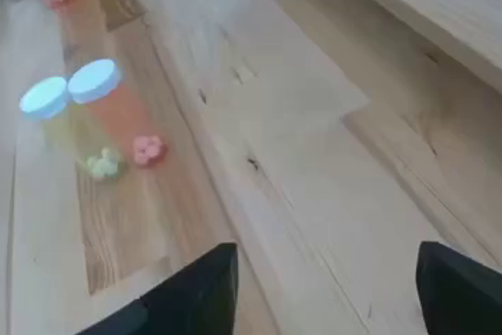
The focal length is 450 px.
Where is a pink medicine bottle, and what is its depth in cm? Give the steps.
Location: (100, 92)
Edge pixels: (84, 66), (150, 165)
Size in pixels = sqrt((150 - 84)**2 + (165 - 66)**2) = 119 px
Actual size ~ 6.4 cm
Distance = focal length * actual size / size in pixels = 450 * 6.4 / 119 = 24.2 cm
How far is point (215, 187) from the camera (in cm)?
24.4
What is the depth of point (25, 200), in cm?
28.5
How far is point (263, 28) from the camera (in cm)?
32.9
